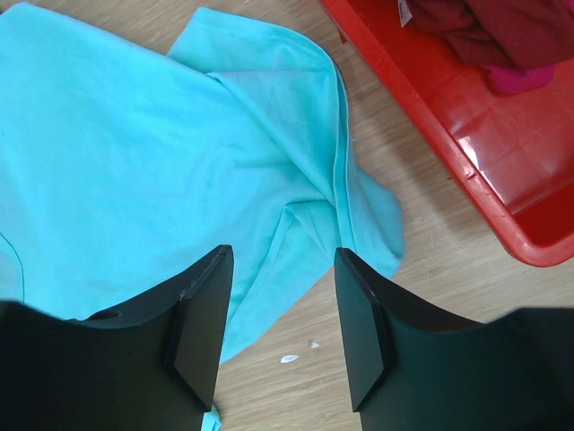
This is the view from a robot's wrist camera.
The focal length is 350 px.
Q: Forward distance along the tool axis, fingertips to the cloth at (144, 159)? Answer in centimetres. Tell me briefly.
A: Around 19.2 centimetres forward.
Q: Should the hand be moved left or right to match up with the cloth at (144, 159)? Tell me briefly.
A: From what I can see, left.
